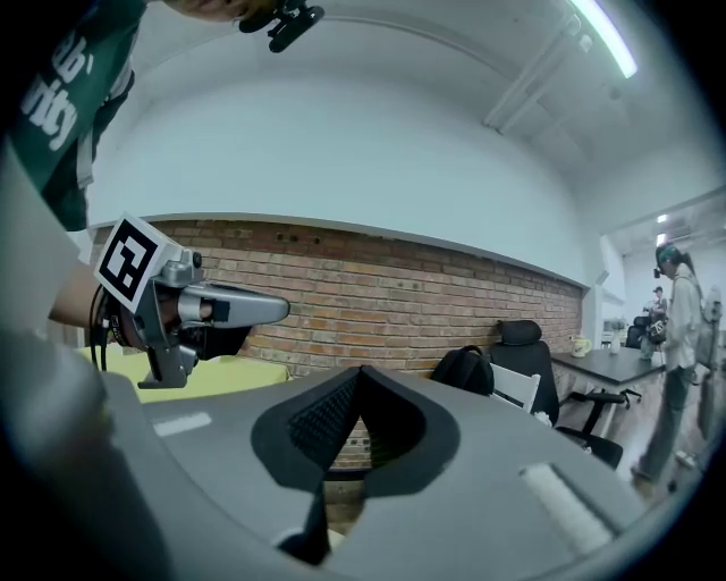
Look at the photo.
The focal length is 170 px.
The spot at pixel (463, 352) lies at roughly 70.3 cm from the camera.
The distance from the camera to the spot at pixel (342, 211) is 72.2 cm.
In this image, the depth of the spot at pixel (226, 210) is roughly 64.1 cm.
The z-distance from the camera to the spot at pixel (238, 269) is 74.6 cm.
